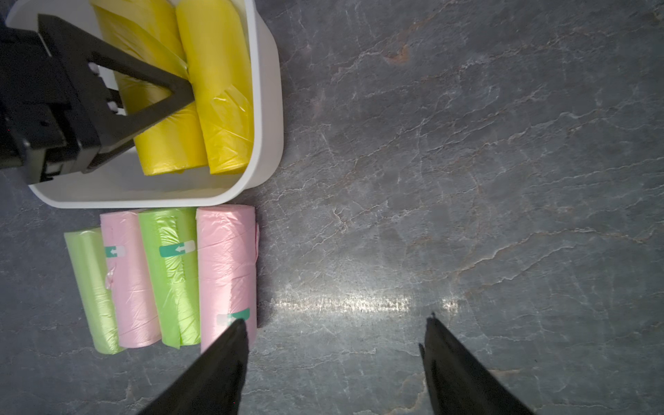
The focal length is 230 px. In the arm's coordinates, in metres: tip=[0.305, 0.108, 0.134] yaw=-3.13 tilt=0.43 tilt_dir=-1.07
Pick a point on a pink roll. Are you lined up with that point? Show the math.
Pink roll: at (227, 227)
Where the gripper would land: (361, 249)
Error right in the image ≈ -0.114 m
Error up in the image ≈ 0.020 m
Image right, in the arm's axes = (cos(yaw), sin(yaw)) = (cos(-3.13), sin(-3.13)) = (-1.000, -0.012)
Image up, in the arm's axes = (-sin(yaw), cos(yaw)) = (0.012, -1.000)
Move = error right × image right + error up × image up = -0.114 × (-1.000, -0.012) + 0.020 × (0.012, -1.000) = (0.114, -0.019) m
Target = tip + move = (0.305, 0.108) + (0.114, -0.019) = (0.419, 0.089) m
Distance to move = √(0.114² + (-0.019)²) = 0.116 m
Lined up (within 0.02 m)? 0.116 ≥ 0.02, so no
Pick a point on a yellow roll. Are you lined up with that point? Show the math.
Yellow roll: at (208, 19)
Where the gripper would land: (361, 249)
Error right in the image ≈ -0.113 m
Error up in the image ≈ 0.169 m
Image right, in the arm's axes = (cos(yaw), sin(yaw)) = (cos(-3.13), sin(-3.13)) = (-1.000, -0.012)
Image up, in the arm's axes = (-sin(yaw), cos(yaw)) = (0.012, -1.000)
Move = error right × image right + error up × image up = -0.113 × (-1.000, -0.012) + 0.169 × (0.012, -1.000) = (0.115, -0.168) m
Target = tip + move = (0.305, 0.108) + (0.115, -0.168) = (0.420, -0.060) m
Distance to move = √(0.115² + (-0.168)²) = 0.204 m
Lined up (within 0.02 m)? 0.204 ≥ 0.02, so no
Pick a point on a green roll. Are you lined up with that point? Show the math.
Green roll: at (167, 225)
Where the gripper would land: (361, 249)
Error right in the image ≈ -0.174 m
Error up in the image ≈ 0.019 m
Image right, in the arm's axes = (cos(yaw), sin(yaw)) = (cos(-3.13), sin(-3.13)) = (-1.000, -0.012)
Image up, in the arm's axes = (-sin(yaw), cos(yaw)) = (0.012, -1.000)
Move = error right × image right + error up × image up = -0.174 × (-1.000, -0.012) + 0.019 × (0.012, -1.000) = (0.174, -0.017) m
Target = tip + move = (0.305, 0.108) + (0.174, -0.017) = (0.479, 0.091) m
Distance to move = √(0.174² + (-0.017)²) = 0.175 m
Lined up (within 0.02 m)? 0.175 ≥ 0.02, so no
